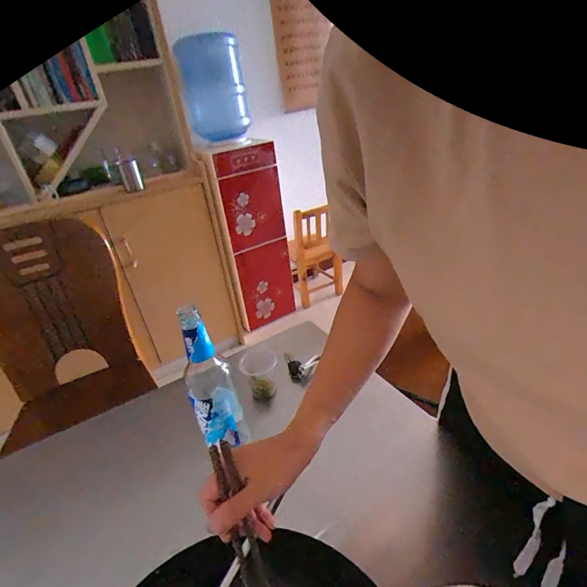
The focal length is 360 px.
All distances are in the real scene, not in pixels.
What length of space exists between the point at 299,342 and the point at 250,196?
0.931m

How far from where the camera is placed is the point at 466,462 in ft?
1.697

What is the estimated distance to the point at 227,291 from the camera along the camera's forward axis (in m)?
1.611

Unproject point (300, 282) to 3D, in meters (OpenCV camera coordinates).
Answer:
(0.040, -0.062, 1.957)

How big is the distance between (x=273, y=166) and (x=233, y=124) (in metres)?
0.247

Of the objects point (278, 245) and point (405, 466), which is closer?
point (405, 466)

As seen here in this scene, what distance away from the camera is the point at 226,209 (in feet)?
4.942

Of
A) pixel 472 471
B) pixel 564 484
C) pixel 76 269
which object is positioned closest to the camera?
pixel 564 484

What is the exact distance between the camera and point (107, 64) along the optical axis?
3.905 ft

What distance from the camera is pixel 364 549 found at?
25.92 inches

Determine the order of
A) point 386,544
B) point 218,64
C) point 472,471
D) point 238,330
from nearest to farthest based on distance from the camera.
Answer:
point 472,471, point 386,544, point 218,64, point 238,330

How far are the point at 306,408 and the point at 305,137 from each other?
1.691m

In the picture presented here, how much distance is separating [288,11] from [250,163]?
0.733m

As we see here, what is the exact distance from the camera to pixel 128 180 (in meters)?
1.209

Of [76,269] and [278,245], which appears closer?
[76,269]

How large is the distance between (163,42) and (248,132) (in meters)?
0.442

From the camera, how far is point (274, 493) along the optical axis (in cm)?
33.0

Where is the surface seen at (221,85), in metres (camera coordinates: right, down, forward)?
(-0.281, -0.808, 1.380)

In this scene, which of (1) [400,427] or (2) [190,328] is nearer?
(2) [190,328]

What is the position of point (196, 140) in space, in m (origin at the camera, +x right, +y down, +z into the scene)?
(-0.391, -0.619, 1.436)

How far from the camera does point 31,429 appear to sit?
0.884 meters

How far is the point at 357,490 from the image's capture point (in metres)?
0.714

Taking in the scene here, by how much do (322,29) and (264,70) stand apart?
1.504ft
